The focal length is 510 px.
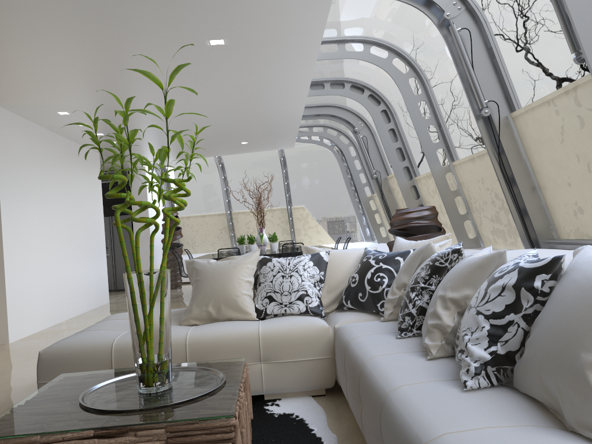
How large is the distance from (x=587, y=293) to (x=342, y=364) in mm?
1649

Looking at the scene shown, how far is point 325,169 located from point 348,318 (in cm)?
913

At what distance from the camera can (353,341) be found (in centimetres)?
273

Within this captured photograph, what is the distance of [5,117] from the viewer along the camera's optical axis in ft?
21.2

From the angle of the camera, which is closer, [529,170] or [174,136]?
[174,136]

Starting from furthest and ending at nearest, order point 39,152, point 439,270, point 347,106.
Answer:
1. point 347,106
2. point 39,152
3. point 439,270

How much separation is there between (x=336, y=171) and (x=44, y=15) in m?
8.75

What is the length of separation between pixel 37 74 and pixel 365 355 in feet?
15.4

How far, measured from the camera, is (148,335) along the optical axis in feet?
7.17

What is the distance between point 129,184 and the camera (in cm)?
222

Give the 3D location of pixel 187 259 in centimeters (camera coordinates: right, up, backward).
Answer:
(-274, -94, -1291)

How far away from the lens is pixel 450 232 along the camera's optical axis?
681cm

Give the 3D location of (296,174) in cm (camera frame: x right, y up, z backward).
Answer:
(2, 114, -1242)

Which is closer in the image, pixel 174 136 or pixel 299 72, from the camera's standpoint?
pixel 174 136

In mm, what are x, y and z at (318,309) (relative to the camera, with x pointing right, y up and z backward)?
(157, -597, -3518)

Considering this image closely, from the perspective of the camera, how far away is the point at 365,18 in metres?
5.36

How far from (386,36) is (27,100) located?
14.1 ft

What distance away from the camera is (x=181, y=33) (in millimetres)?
4535

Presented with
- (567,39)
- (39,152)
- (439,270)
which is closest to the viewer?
(439,270)

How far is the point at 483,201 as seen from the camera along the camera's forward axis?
5454 mm

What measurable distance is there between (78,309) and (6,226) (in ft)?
8.16

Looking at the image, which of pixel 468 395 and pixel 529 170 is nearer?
pixel 468 395

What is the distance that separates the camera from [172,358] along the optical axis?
3.18 m
